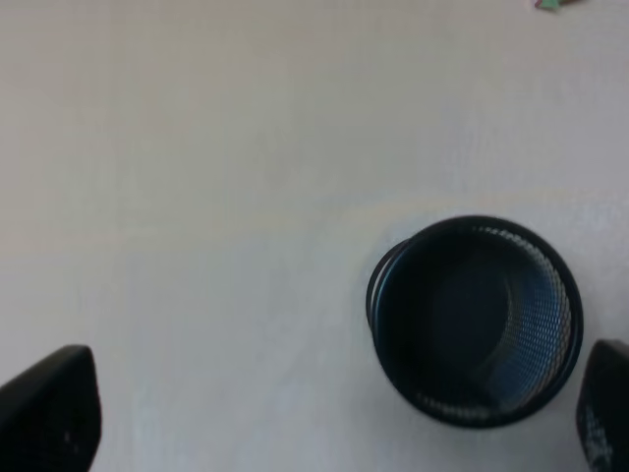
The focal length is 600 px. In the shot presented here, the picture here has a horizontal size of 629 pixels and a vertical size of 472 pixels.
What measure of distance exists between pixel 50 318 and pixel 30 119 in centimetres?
12.1

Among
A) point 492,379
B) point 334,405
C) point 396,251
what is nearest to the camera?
point 396,251

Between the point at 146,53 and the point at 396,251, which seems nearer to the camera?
the point at 396,251

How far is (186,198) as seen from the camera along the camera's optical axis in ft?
1.187

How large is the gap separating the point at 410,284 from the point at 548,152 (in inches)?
4.54

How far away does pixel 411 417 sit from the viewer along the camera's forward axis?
1.144ft

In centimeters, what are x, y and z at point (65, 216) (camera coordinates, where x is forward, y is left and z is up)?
(36.3, 15.0, 1.0)

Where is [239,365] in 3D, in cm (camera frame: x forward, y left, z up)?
(35.4, 4.4, -7.8)

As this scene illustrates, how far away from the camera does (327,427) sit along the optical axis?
35.0 centimetres

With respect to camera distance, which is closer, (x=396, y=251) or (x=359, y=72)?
(x=396, y=251)

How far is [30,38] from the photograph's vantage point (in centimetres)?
37.2

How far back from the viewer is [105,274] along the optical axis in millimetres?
360

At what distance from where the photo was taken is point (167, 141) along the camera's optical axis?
1.196 ft

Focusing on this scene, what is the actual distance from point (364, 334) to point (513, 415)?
0.367ft

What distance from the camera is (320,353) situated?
1.157 feet

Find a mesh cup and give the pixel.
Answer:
(474, 320)

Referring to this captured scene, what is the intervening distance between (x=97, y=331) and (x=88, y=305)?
17mm

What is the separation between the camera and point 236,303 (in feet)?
1.169
